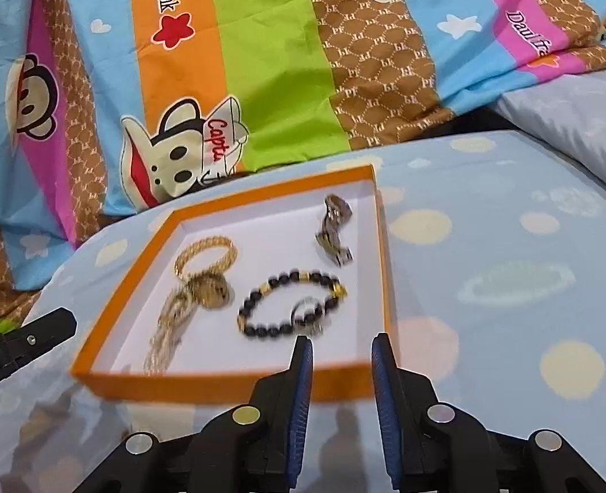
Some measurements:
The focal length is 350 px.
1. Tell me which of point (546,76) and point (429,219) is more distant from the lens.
Point (546,76).
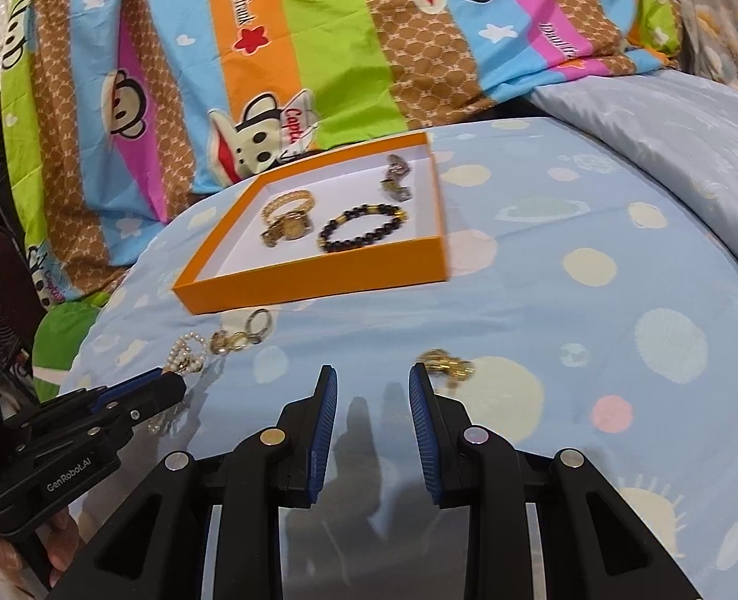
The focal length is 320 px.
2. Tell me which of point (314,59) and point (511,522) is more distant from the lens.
Point (314,59).
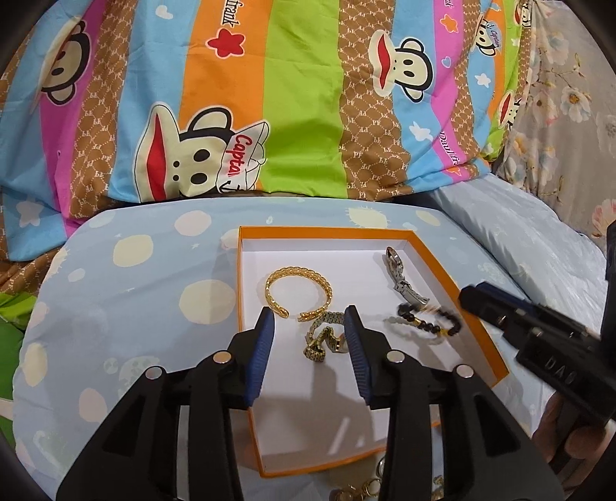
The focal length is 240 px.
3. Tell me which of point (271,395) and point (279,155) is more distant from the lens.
Point (279,155).
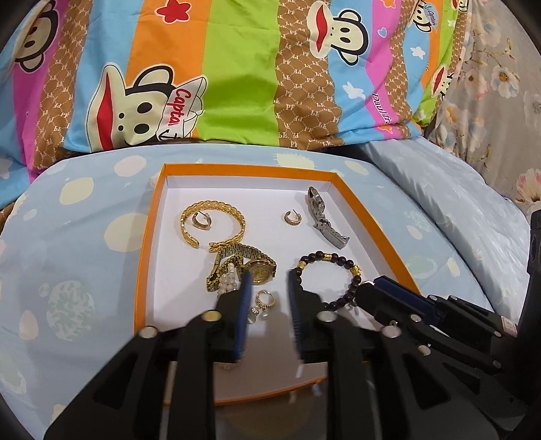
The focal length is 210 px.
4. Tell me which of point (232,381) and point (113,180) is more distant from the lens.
Point (113,180).
